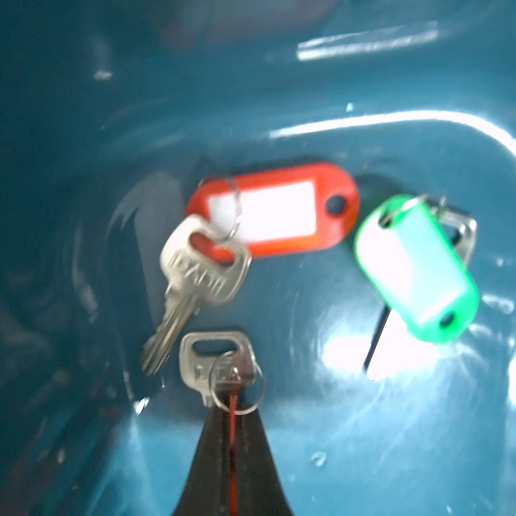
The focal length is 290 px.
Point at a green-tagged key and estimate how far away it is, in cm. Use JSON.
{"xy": [405, 255], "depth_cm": 7.9}
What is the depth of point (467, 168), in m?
0.076
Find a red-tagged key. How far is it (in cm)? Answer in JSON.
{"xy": [299, 203], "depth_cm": 8.0}
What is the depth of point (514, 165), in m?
0.075
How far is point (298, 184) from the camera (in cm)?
7.9
